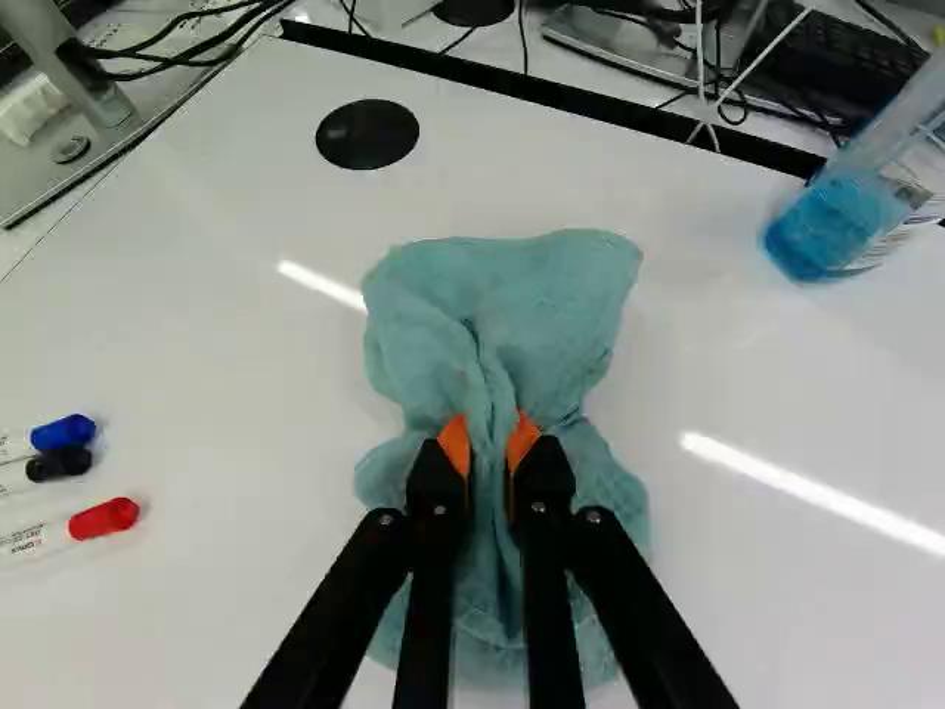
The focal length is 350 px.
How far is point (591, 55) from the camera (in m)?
0.336
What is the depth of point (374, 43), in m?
0.355
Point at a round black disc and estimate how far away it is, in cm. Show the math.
Position in the image: (366, 133)
Opposite edges: (316, 135), (418, 135)
Span in pixels = 418 − 316 = 102 px
Real span ≈ 9.0 cm
Depth = focal length × real span ÷ span in pixels = 350 × 9.0 ÷ 102 = 30.9 cm
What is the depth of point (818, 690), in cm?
16.4
